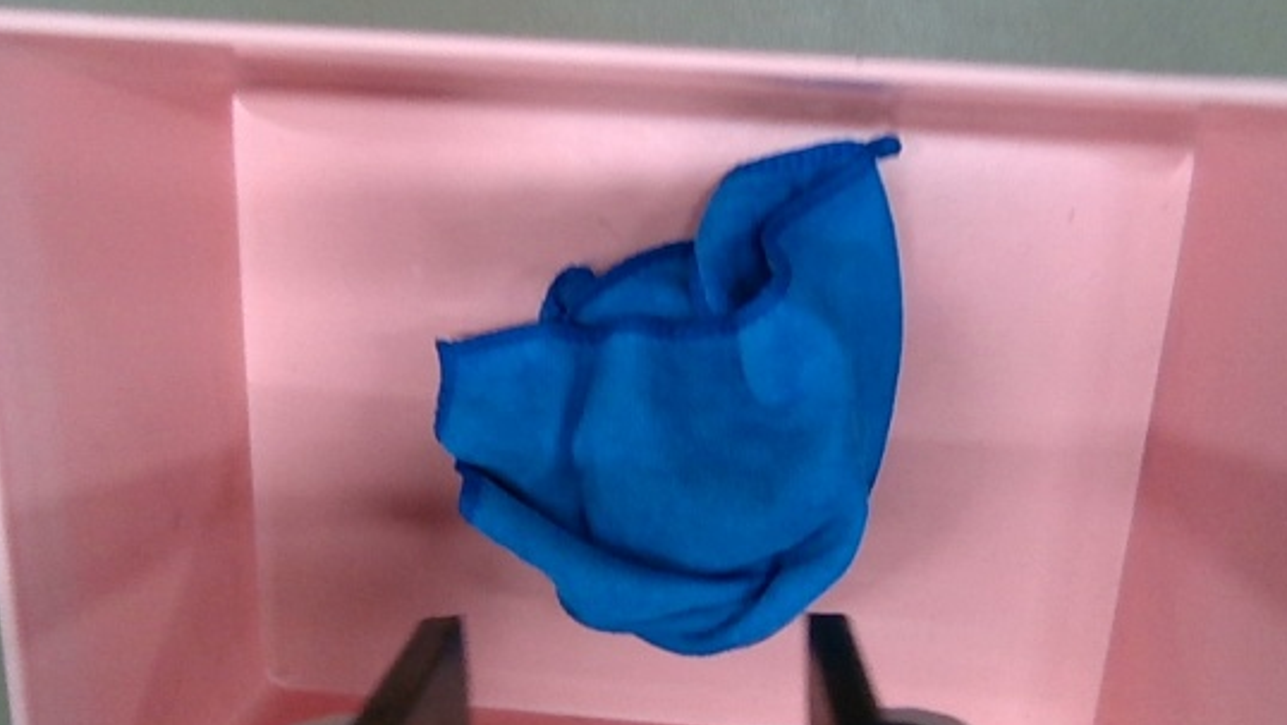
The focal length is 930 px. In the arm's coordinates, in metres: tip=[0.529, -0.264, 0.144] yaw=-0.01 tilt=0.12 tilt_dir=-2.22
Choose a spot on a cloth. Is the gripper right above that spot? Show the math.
Cloth: at (671, 441)
Where the gripper would land: (676, 461)
Offset right in the picture ≈ -0.002 m
Offset up in the picture ≈ 0.005 m
Picture right, in the arm's axes = (cos(yaw), sin(yaw)) = (cos(-0.01), sin(-0.01)) = (1.000, -0.010)
Picture up, in the arm's axes = (-sin(yaw), cos(yaw)) = (0.010, 1.000)
Move = offset right · picture right + offset up · picture up = -0.002 · (1.000, -0.010) + 0.005 · (0.010, 1.000) = (-0.002, 0.005) m
Target = tip + move = (0.529, -0.264) + (-0.002, 0.005) = (0.527, -0.259) m
Distance to move = √((-0.002)² + 0.005²) = 0.005 m
Lined up (within 0.02 m)? 0.005 < 0.02, so yes
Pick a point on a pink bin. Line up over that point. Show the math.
Pink bin: at (223, 230)
Where the gripper would land: (676, 461)
Offset right in the picture ≈ -0.148 m
Offset up in the picture ≈ 0.061 m
Picture right, in the arm's axes = (cos(yaw), sin(yaw)) = (cos(-0.01), sin(-0.01)) = (1.000, -0.010)
Picture up, in the arm's axes = (-sin(yaw), cos(yaw)) = (0.010, 1.000)
Move = offset right · picture right + offset up · picture up = -0.148 · (1.000, -0.010) + 0.061 · (0.010, 1.000) = (-0.147, 0.062) m
Target = tip + move = (0.529, -0.264) + (-0.147, 0.062) = (0.382, -0.202) m
Distance to move = √((-0.147)² + 0.062²) = 0.160 m
Already lined up (within 0.02 m)? 0.160 ≥ 0.02, so no
